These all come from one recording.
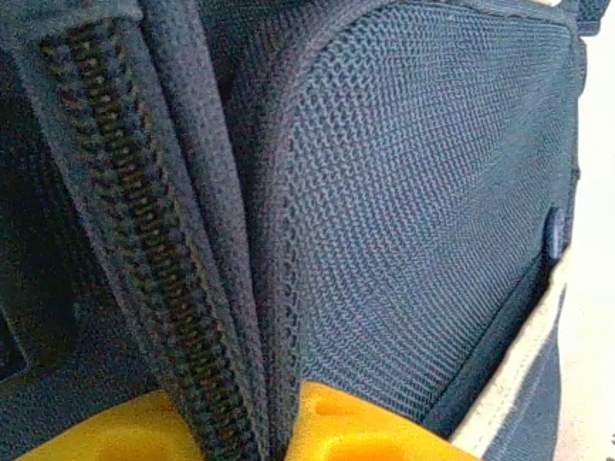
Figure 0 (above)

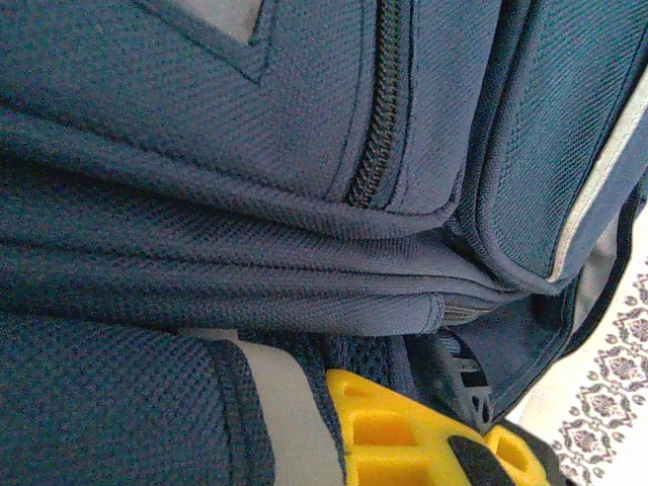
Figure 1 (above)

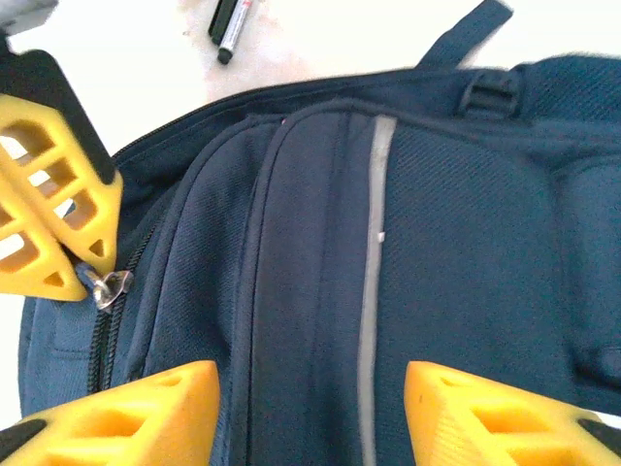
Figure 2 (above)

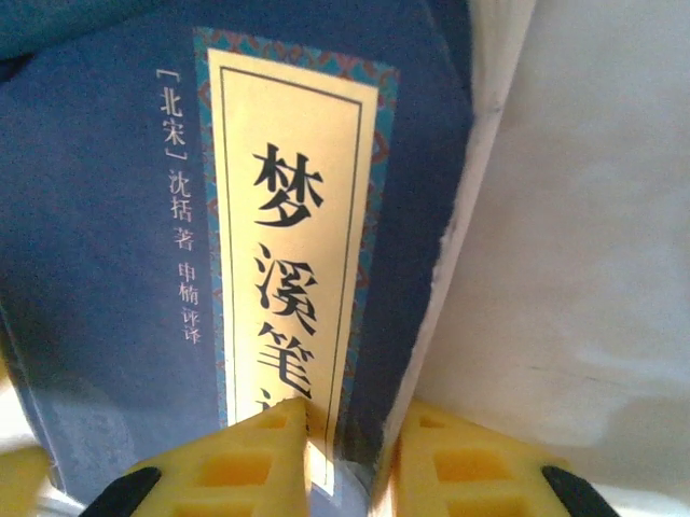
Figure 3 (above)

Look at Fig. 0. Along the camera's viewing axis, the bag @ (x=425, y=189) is 140 millimeters out.
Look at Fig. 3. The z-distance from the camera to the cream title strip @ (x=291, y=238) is 71 millimeters.
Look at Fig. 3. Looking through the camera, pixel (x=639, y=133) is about 53 millimeters away.
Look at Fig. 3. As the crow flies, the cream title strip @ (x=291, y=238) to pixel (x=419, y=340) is 27 millimeters.
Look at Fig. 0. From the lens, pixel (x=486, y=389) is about 210 millimeters away.
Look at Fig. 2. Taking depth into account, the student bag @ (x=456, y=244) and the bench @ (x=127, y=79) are 257 millimeters apart.
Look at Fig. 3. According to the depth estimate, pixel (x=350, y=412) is 82 millimeters from the camera.
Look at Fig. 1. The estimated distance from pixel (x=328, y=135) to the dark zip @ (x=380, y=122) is 12 millimeters.
